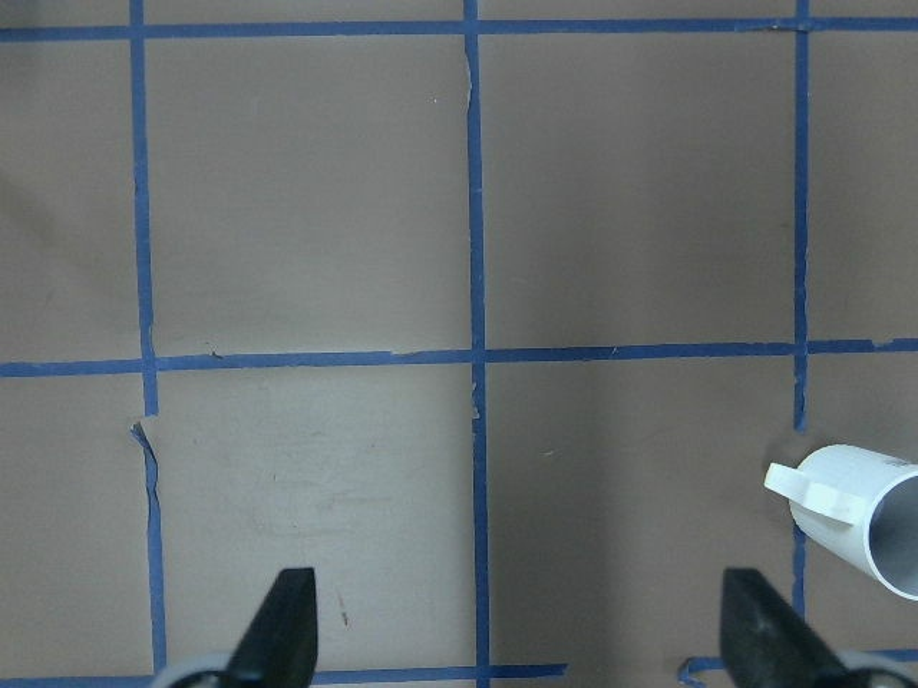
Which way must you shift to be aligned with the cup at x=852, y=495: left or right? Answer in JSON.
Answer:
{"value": "right"}
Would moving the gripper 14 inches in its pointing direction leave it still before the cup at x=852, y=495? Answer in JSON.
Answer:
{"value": false}
